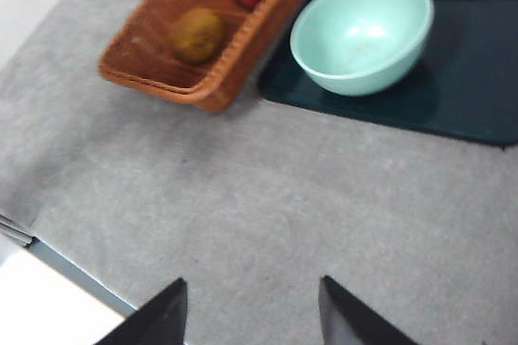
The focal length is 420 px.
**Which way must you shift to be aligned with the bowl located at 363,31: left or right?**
Right

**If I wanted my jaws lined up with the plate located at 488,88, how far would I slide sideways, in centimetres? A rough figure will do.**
20 cm right

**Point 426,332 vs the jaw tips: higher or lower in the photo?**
Lower

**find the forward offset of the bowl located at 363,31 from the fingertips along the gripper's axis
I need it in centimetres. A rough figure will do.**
35 cm

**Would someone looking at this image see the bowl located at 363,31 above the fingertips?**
Yes

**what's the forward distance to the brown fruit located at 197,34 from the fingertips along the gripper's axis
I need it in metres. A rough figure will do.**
0.41 m

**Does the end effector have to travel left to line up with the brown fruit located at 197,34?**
Yes

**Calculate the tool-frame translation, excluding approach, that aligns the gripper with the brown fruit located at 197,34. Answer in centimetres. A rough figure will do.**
6 cm left, 6 cm up

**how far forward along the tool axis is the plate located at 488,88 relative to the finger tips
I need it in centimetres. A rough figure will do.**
26 cm

